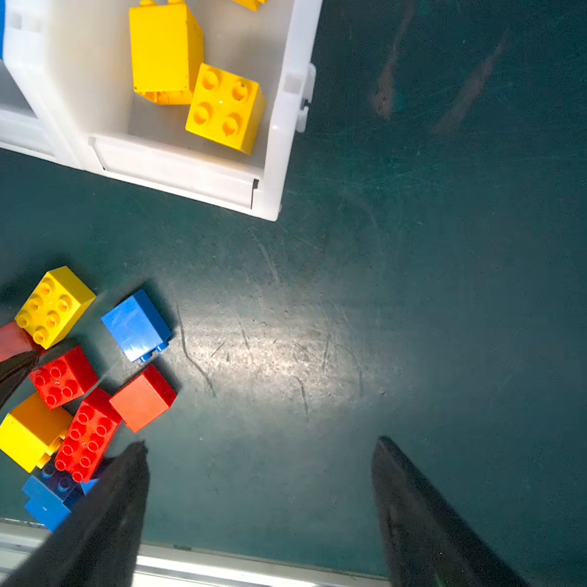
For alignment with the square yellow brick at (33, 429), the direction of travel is left.
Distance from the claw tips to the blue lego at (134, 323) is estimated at 0.162 metres.
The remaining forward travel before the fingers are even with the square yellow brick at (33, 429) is 0.113 metres.
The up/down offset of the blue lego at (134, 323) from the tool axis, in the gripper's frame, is 0.039 metres down.
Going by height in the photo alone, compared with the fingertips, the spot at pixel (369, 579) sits lower.
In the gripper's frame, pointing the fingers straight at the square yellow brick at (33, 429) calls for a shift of 0.164 metres to the left and 0.115 metres down.
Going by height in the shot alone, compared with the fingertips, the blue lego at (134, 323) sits higher.
